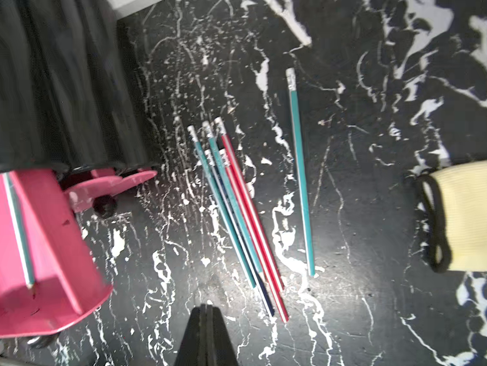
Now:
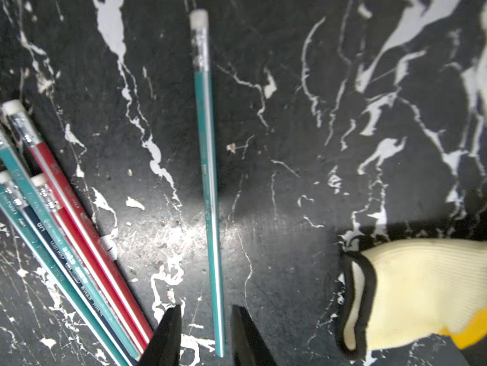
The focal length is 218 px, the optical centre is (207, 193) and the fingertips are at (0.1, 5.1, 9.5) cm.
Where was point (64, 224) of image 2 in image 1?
[230, 174]
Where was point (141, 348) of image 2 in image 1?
[264, 266]
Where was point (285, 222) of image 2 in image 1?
[363, 164]
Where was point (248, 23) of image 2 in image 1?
[325, 64]
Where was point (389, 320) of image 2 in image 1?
[467, 226]
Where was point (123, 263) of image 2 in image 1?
[257, 200]
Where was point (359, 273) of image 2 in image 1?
[430, 192]
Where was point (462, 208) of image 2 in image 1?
out of view
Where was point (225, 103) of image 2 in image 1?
[316, 101]
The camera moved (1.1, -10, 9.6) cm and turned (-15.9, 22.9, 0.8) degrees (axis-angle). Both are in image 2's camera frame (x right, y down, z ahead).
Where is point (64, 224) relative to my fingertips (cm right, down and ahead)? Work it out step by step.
Match in image 1: (230, 174)
Lens distortion: small
Corrected for the turn = (230, 174) rotated by (15.9, -22.9, -0.8) degrees = (138, 107)
Parallax in y = 107 − 224 = -117 px
Pixels from centre = 107 − 193 = -86 px
Depth = (focal length × move down − pixels from centre × move ahead) / parallax = (218 × (-10) − (-86) × 9.6) / (-117) = (-2180 − (-825.6)) / (-117) = -1354.4 / (-117) = 11.6 cm
Right of the camera = (x − centre x) × depth / focal length = (64 − 207) × 11.6 / 218 = -7.6 cm
Down from the camera = (y − centre y) × depth / focal length = (224 − 193) × 11.6 / 218 = 1.6 cm
Offset = (right, down, depth) − fingertips = (-7.6, 1.6, 11.6) − (0.1, 5.1, 9.5) = (-7.7, -3.5, 2.1) cm
Between the fingers? no
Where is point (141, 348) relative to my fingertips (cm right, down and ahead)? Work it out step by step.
Match in image 1: (264, 266)
Lens distortion: small
Corrected for the turn = (264, 266) rotated by (15.9, -22.9, -0.8) degrees = (175, 201)
Parallax in y = 201 − 348 = -147 px
Pixels from centre = 201 − 193 = 8 px
Depth = (focal length × move down − pixels from centre × move ahead) / parallax = (218 × (-10) − 8 × 9.6) / (-147) = (-2180 − 76.8) / (-147) = -2256.8 / (-147) = 15.4 cm
Right of the camera ≈ -4.6 cm
Down from the camera ≈ 10.2 cm
Offset = (right, down, depth) − fingertips = (-4.6, 10.2, 15.4) − (0.1, 5.1, 9.5) = (-4.7, 5.1, 5.9) cm
Between the fingers? no
